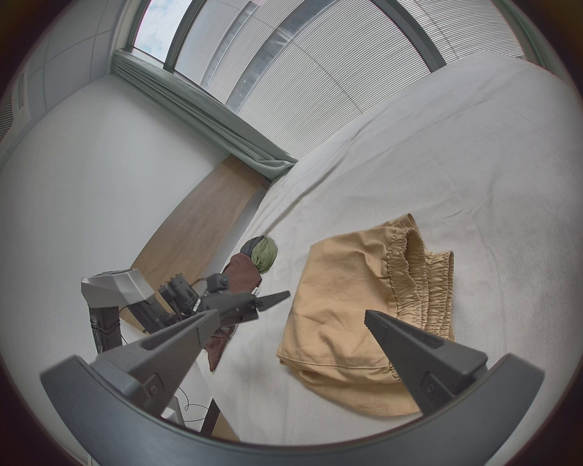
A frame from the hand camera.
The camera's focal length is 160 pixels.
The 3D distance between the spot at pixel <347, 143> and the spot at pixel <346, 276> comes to 26.5 inches.
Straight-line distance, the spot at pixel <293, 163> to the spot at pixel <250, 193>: 17.6 inches.
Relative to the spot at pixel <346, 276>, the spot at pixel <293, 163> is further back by 40.5 inches.
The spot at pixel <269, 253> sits 20.4 inches from the camera.
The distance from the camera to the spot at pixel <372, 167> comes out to 15.1 inches.
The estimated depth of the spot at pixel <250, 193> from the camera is 50.8 inches.
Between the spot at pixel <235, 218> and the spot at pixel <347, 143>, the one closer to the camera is the spot at pixel <347, 143>.
